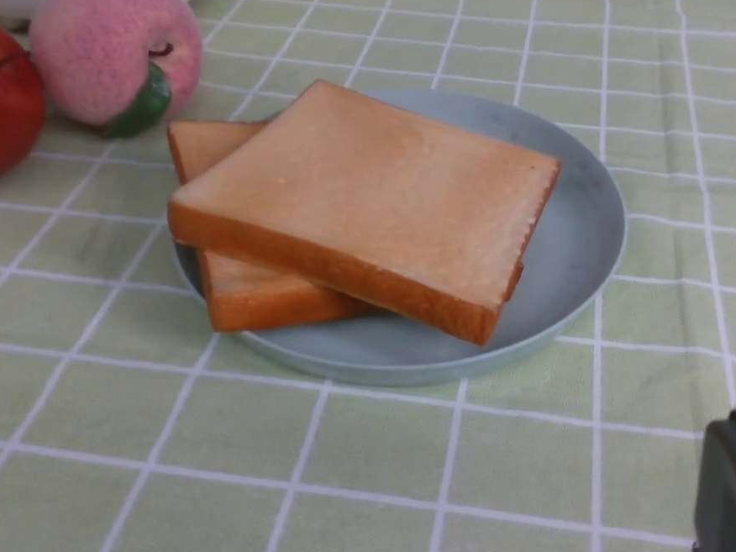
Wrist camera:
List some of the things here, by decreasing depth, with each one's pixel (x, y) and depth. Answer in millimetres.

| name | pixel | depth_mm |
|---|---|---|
| gray plate | [577, 244] | 327 |
| bread slice | [425, 220] | 280 |
| bread slice | [240, 296] | 257 |

